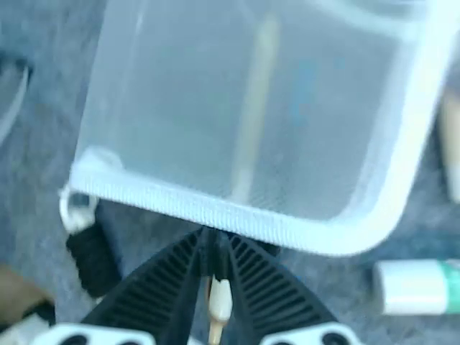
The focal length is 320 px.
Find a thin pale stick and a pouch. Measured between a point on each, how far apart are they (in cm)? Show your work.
Thin pale stick: pixel (219, 302), depth: about 13.4 cm
Pouch: pixel (251, 121), depth: about 14.6 cm
Gap across the image: about 7.8 cm
Depth gap = 14.6 - 13.4 = 1.2 cm
Straight-line distance = sqrt(gap across the image^2 + depth gap^2) = sqrt(7.8^2 + 1.2^2) = 7.9 cm
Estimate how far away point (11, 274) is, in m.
0.171
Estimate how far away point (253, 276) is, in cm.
9.8
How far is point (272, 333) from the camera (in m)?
0.077
